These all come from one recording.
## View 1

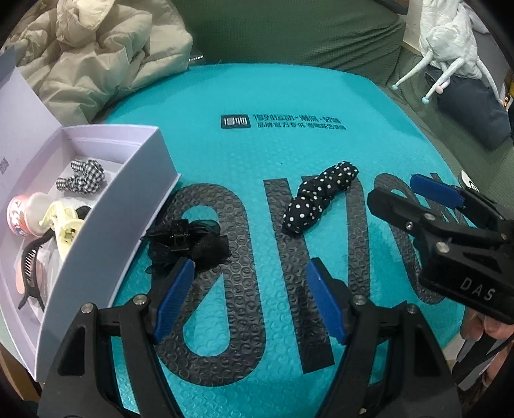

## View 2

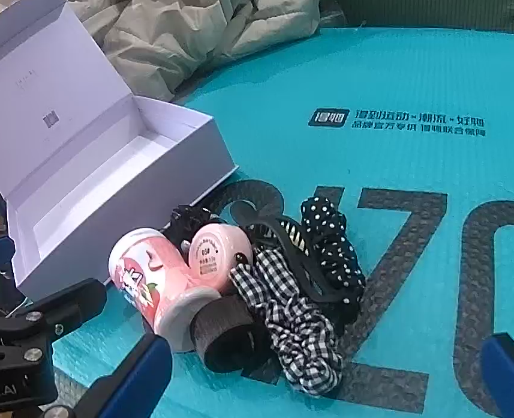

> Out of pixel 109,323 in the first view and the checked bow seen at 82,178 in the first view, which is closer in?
Pixel 109,323 in the first view.
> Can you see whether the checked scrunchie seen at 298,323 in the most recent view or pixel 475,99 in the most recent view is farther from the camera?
Pixel 475,99 in the most recent view.
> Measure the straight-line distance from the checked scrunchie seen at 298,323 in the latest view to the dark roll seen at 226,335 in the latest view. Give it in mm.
41 millimeters.
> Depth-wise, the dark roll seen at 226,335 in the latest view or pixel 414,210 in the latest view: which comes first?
The dark roll seen at 226,335 in the latest view.
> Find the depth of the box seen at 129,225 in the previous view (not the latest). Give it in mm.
125 millimeters.
